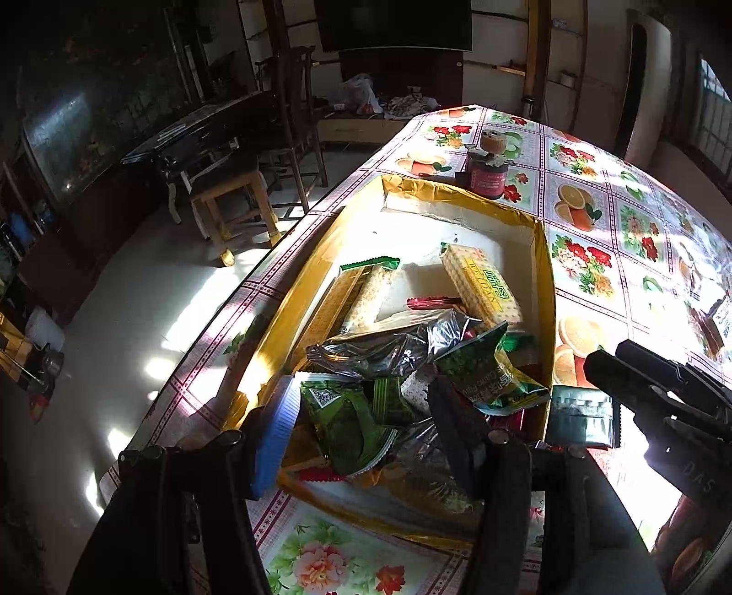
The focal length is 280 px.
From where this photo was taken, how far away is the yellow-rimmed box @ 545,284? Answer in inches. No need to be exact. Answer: 8 in
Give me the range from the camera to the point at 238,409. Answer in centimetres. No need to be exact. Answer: 16 cm
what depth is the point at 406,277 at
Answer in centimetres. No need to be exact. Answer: 26 cm
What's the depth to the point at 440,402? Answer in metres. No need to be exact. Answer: 0.09 m
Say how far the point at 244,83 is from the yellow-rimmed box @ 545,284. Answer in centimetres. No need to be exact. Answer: 320 cm
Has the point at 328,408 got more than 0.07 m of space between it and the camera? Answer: Yes
